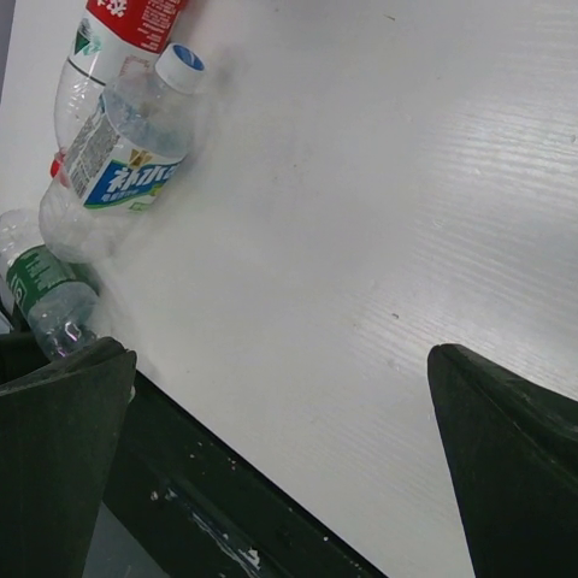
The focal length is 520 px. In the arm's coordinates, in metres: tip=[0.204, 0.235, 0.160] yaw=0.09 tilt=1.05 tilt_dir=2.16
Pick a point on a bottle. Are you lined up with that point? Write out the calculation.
Bottle: pixel (130, 147)
Going straight down, the gripper lands at: (471, 321)
Error right in the picture ≈ -0.218 m
Error up in the picture ≈ 0.111 m
Picture right, in the arm's axes = (cos(yaw), sin(yaw)) = (cos(0.09), sin(0.09)) = (0.996, 0.090)
Picture up, in the arm's axes = (-sin(yaw), cos(yaw)) = (-0.090, 0.996)
Move = error right · picture right + error up · picture up = -0.218 · (0.996, 0.090) + 0.111 · (-0.090, 0.996) = (-0.227, 0.091) m
New position = tip + move = (0.204, 0.235) + (-0.227, 0.091) = (-0.023, 0.326) m
Length of the move = √((-0.227)² + 0.091²) = 0.245 m
Lined up (within 0.02 m)? 0.245 ≥ 0.02, so no
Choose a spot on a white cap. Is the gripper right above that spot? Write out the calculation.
White cap: pixel (180, 65)
Going straight down, the gripper lands at: (471, 321)
Error right in the picture ≈ -0.180 m
Error up in the picture ≈ 0.162 m
Picture right, in the arm's axes = (cos(yaw), sin(yaw)) = (cos(0.09), sin(0.09)) = (0.996, 0.090)
Picture up, in the arm's axes = (-sin(yaw), cos(yaw)) = (-0.090, 0.996)
Move = error right · picture right + error up · picture up = -0.180 · (0.996, 0.090) + 0.162 · (-0.090, 0.996) = (-0.194, 0.145) m
New position = tip + move = (0.204, 0.235) + (-0.194, 0.145) = (0.010, 0.380) m
Length of the move = √((-0.194)² + 0.145²) = 0.242 m
Lined up (within 0.02 m)? 0.242 ≥ 0.02, so no
